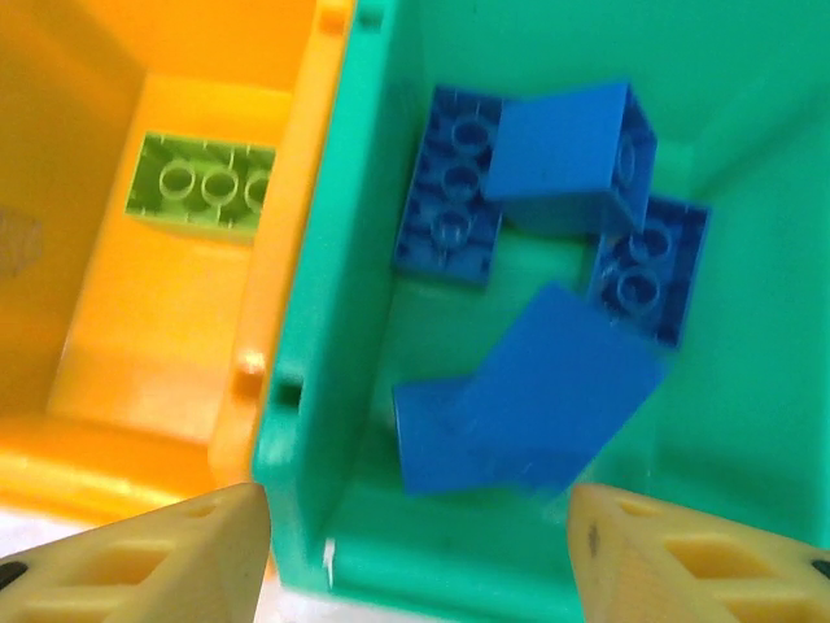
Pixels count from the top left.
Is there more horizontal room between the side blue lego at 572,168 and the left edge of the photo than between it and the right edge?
yes

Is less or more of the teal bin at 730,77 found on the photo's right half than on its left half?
more

